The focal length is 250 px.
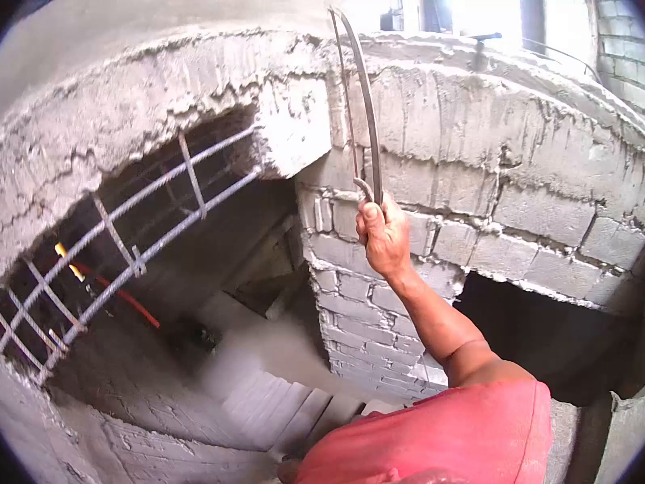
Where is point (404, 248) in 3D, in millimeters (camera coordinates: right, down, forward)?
(114, 9, 332)

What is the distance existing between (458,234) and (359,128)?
0.493 meters

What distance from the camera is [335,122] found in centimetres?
72.9

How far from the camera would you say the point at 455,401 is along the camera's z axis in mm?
197

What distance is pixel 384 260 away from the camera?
0.327m

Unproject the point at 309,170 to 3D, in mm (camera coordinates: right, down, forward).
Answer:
(-51, -269, 912)

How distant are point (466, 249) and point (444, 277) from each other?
0.188 m

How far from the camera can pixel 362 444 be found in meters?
0.245

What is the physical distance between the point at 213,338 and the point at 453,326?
3.089 m

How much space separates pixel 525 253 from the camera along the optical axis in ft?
2.210

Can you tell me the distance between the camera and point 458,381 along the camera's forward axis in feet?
0.820

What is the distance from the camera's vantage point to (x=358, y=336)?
1.585 m

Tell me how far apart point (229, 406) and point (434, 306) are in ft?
7.380

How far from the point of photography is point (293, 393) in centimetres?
175.0

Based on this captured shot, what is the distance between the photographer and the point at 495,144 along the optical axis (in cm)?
53.3

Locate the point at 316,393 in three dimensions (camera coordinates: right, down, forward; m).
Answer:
(-0.047, 1.163, 1.641)
